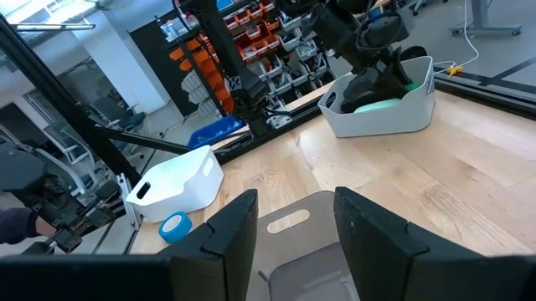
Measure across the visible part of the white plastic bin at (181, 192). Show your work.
Real size: about 20.9 cm
Opposite edges: (131, 205), (221, 169)
Size in the image = sqrt((221 - 131)^2 + (205 - 169)^2) = 97 px
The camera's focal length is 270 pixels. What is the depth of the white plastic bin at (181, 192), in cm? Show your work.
Depth = focal length * real size / size in the image = 270 * 20.9 / 97 = 58.2 cm
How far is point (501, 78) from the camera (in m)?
1.91
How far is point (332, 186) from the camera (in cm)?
45.2
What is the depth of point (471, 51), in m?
2.38
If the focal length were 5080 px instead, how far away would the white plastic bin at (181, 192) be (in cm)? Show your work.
Depth = focal length * real size / size in the image = 5080 * 20.9 / 97 = 1094.6 cm
